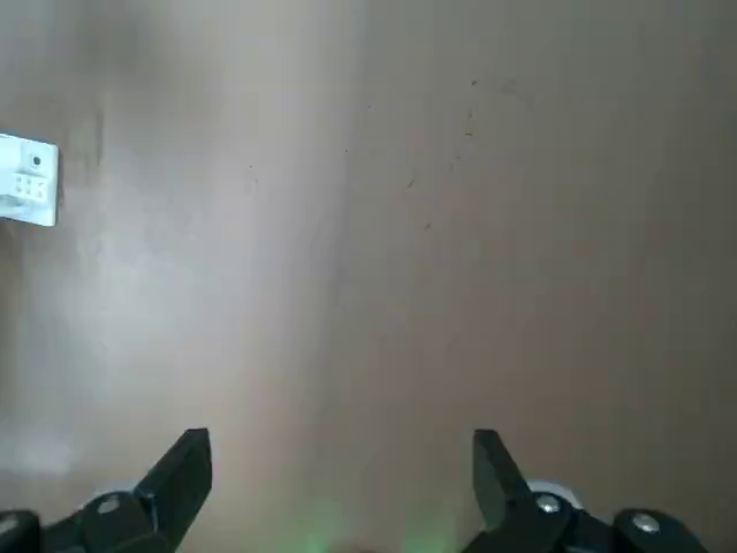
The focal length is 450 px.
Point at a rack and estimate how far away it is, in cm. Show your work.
Pixel: (29, 177)
Edge pixels: (29, 139), (29, 222)
Apparent size = 222 - 139 = 83 px
True size ≈ 10.0 cm
Distance = focal length · true size / apparent size = 450 · 10.0 / 83 = 54.2 cm
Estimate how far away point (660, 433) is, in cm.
61.1
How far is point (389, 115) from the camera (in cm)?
51.8
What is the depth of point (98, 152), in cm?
53.3
